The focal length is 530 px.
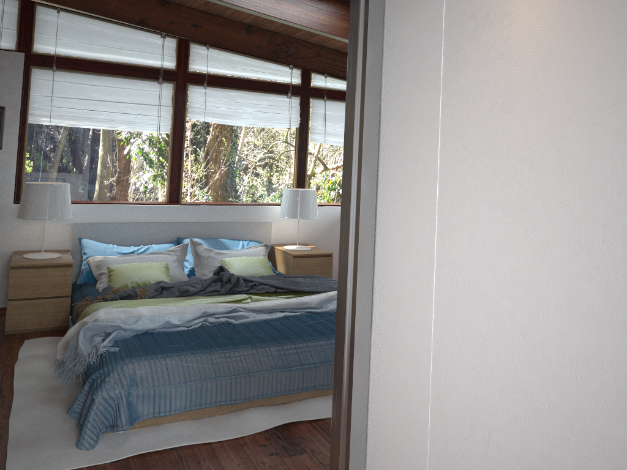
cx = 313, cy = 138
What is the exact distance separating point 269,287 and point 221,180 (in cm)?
171

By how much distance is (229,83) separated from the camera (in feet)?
18.1

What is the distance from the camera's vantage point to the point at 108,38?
4972mm

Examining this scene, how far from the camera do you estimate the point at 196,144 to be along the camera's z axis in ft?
17.5

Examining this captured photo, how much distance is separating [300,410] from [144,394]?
0.84 metres

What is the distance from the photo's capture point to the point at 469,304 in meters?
1.04

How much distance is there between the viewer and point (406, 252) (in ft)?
4.03

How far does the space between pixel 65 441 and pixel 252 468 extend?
0.88 metres

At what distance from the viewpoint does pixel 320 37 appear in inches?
225

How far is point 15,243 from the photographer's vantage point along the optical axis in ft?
14.7

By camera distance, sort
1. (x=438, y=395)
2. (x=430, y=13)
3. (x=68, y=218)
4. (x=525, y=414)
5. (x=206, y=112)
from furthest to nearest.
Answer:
1. (x=206, y=112)
2. (x=68, y=218)
3. (x=430, y=13)
4. (x=438, y=395)
5. (x=525, y=414)

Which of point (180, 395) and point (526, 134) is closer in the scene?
point (526, 134)

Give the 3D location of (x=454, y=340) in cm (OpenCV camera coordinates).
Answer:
(28, 41, 107)

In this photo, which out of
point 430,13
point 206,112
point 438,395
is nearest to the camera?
point 438,395

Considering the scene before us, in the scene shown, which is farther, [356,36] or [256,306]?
[256,306]

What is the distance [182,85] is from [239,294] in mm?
2297

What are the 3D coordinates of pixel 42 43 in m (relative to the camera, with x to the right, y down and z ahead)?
(-2.39, -0.83, 4.72)

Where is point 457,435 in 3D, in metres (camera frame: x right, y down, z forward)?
(0.28, 0.58, 1.05)

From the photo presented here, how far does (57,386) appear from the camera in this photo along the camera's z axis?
10.00 ft

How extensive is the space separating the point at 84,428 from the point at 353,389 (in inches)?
69.8

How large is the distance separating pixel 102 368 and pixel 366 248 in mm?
2062

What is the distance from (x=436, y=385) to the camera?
1.11 m

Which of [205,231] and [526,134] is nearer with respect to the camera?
[526,134]
